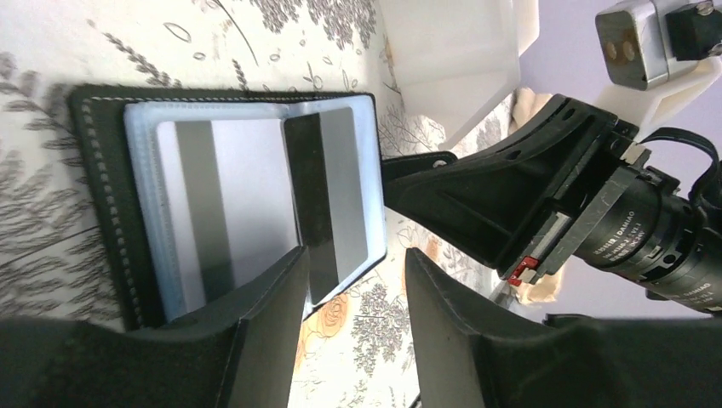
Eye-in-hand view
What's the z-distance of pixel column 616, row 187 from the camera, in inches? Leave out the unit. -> 6.8
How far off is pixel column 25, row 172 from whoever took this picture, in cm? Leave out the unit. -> 8.7
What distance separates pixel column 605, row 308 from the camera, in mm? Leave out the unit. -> 702
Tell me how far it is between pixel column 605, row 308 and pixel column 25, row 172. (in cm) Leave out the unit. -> 85.1
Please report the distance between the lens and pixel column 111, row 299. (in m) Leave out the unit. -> 0.104
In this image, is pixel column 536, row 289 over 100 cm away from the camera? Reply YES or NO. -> NO
